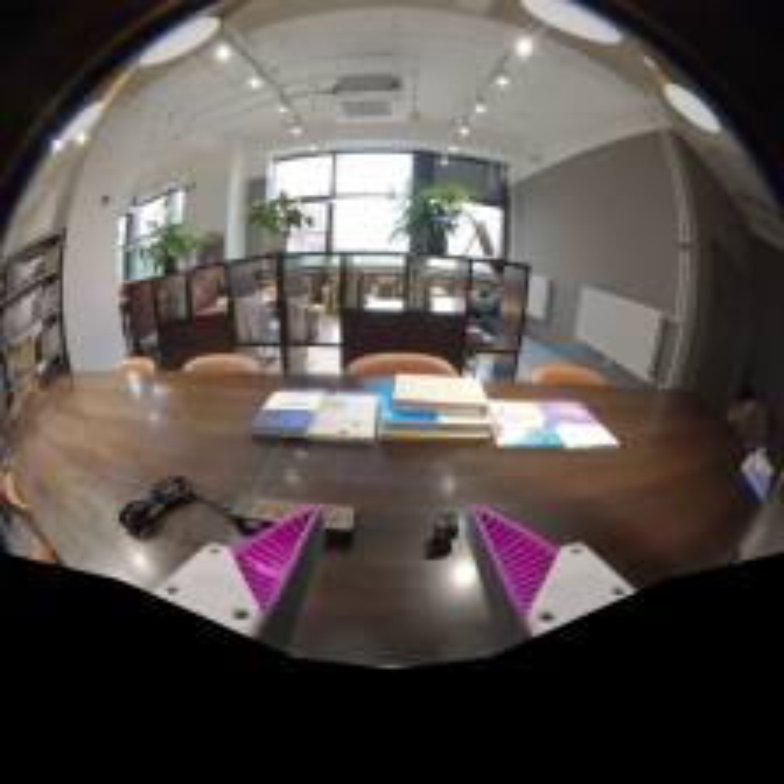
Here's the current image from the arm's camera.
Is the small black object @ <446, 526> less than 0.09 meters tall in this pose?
yes

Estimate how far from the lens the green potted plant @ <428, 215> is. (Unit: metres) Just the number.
1.670

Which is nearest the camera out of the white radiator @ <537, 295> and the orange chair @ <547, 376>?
orange chair

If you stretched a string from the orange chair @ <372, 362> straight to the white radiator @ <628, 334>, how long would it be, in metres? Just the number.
2.948

